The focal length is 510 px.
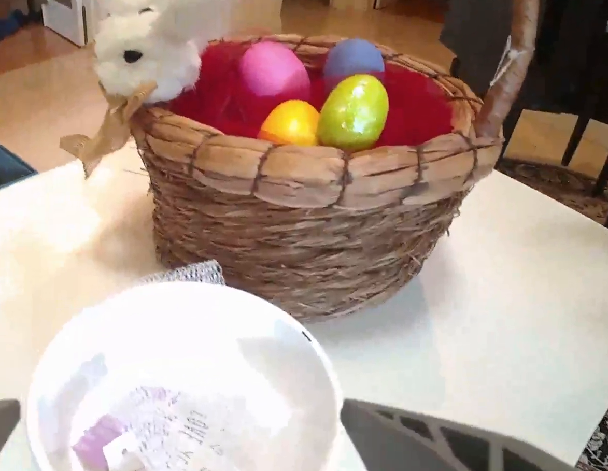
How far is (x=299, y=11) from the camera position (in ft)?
14.838

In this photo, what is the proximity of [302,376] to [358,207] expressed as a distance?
89mm

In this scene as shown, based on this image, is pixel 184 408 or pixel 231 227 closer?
pixel 184 408

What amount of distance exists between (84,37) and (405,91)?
3.556 metres

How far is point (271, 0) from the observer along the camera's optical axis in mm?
3664

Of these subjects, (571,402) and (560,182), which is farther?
(560,182)

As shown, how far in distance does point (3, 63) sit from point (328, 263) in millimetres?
3436

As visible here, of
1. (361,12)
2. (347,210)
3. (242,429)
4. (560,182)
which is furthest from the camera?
(361,12)

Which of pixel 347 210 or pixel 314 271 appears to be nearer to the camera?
pixel 347 210

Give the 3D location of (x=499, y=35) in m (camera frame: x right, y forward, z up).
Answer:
(0.511, 1.368, 0.512)

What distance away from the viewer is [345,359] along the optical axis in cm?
31.2

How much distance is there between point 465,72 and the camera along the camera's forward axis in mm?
1537

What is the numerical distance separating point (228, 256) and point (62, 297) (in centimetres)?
11.9

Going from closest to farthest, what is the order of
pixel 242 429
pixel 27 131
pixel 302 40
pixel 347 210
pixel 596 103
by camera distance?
pixel 242 429
pixel 347 210
pixel 302 40
pixel 596 103
pixel 27 131

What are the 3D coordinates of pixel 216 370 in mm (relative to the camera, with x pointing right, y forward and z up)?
(-43, 260, -71)

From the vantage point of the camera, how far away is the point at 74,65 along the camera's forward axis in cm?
297.9

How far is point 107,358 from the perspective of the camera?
23.6 cm

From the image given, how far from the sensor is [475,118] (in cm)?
30.6

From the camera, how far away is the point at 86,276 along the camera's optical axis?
32.9cm

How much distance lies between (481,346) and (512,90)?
0.157 metres

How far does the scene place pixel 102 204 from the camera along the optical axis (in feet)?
1.322

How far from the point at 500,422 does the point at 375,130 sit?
17.6 cm

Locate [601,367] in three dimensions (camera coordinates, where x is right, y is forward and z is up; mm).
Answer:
(198, 344, -84)
